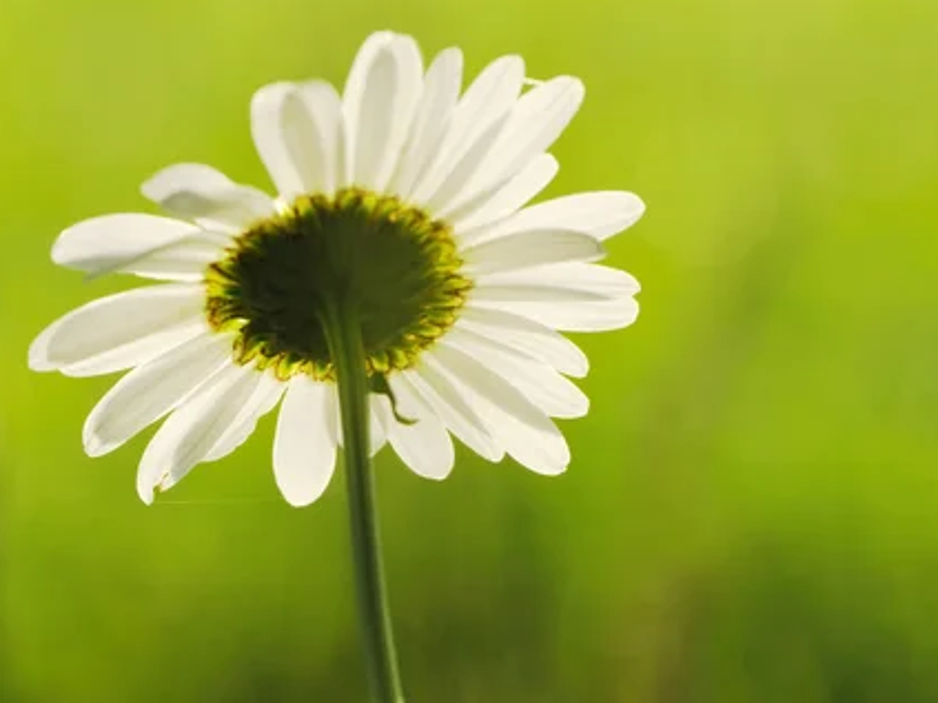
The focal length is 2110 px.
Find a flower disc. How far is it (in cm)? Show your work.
Location: (340, 273)
Edges: (207, 300), (460, 265)
Span in the image = sqrt((460 - 207)^2 + (300 - 265)^2) = 255 px
Physical span: about 1.7 cm
Depth = focal length * physical span / span in the image = 2110 * 1.7 / 255 = 14.1 cm
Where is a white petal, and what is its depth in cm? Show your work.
Location: (571, 216)
Edges: (460, 229), (644, 207)
Span in the image = sqrt((644 - 460)^2 + (229 - 207)^2) = 185 px
Physical span: about 1.2 cm
Depth = focal length * physical span / span in the image = 2110 * 1.2 / 185 = 13.7 cm
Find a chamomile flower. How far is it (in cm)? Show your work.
Location: (371, 251)
Edges: (34, 367), (637, 198)
Span in the image = sqrt((637 - 34)^2 + (367 - 198)^2) = 626 px
Physical span: about 4.2 cm
Depth = focal length * physical span / span in the image = 2110 * 4.2 / 626 = 14.2 cm
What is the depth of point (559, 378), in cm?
14.9
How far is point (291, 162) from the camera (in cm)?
13.6
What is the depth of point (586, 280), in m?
0.143
